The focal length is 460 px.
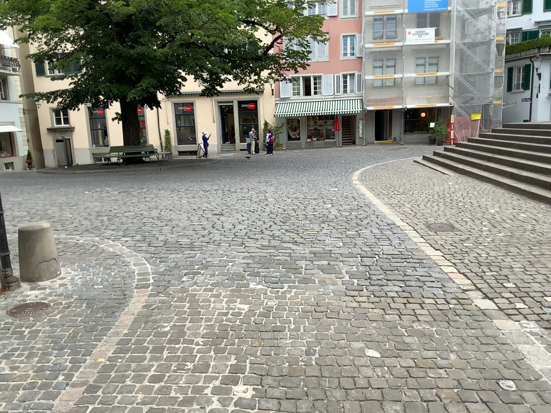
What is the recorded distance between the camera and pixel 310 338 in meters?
2.98

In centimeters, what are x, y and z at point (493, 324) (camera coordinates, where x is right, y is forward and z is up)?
(153, 315, -81)

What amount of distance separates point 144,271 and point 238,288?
99cm

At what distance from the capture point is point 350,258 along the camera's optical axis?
4730 millimetres

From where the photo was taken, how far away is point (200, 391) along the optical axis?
2377 millimetres

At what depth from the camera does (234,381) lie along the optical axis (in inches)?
97.6

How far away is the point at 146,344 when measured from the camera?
114 inches

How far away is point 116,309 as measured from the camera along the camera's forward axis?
11.1ft

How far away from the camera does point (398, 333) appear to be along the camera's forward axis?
3.05 m

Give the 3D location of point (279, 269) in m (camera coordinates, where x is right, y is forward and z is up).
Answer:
(0.09, 4.38, -0.60)

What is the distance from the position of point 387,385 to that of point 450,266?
7.49 ft

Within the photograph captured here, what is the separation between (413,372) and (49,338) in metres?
2.25

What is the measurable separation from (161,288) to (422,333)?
81.8 inches

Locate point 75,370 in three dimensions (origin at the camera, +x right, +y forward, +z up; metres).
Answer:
(-1.10, 2.57, -0.92)

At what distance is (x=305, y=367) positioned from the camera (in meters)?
2.62

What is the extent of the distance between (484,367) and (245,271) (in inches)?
88.7

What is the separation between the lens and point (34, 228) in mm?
3891
